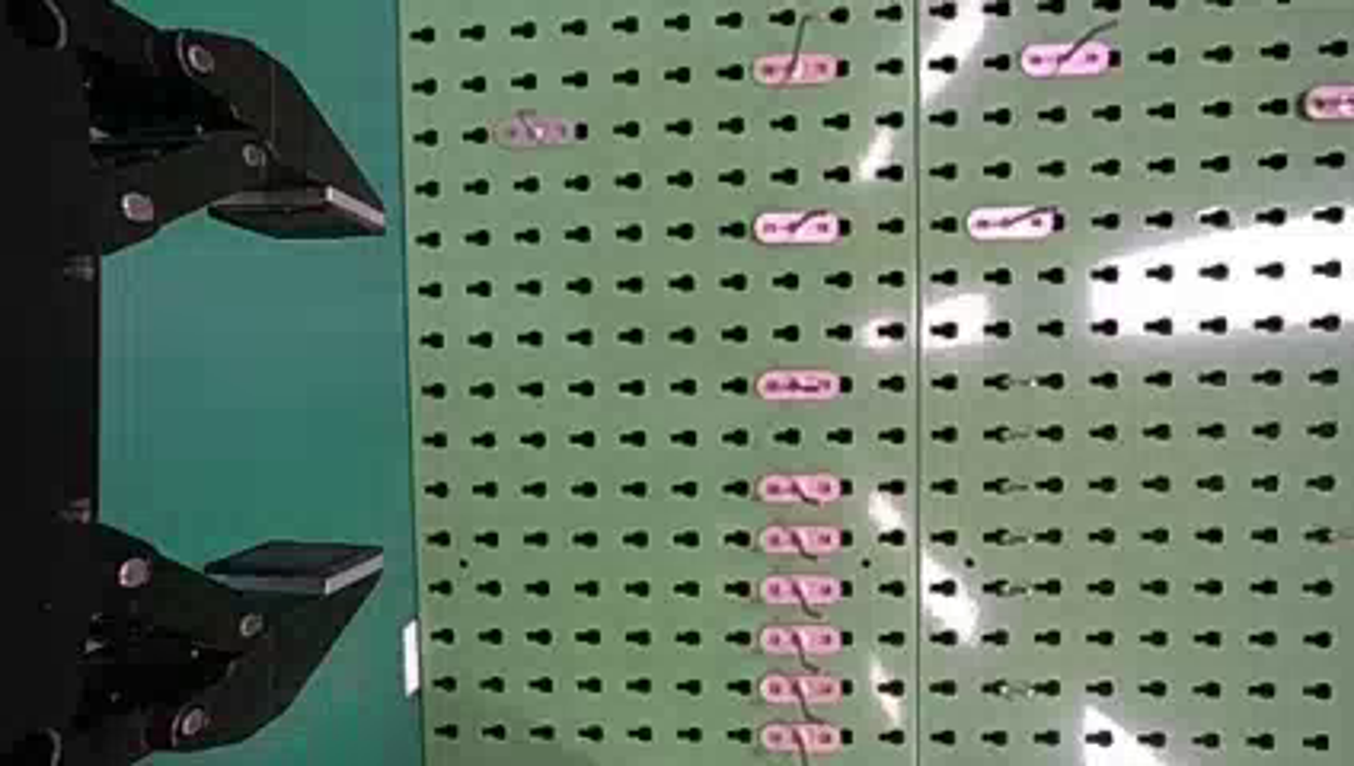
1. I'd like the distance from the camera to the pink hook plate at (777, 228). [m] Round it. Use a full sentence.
The depth of the pink hook plate at (777, 228) is 0.67 m.
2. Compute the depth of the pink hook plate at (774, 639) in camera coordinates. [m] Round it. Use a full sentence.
In this image, the depth of the pink hook plate at (774, 639) is roughly 0.69 m.
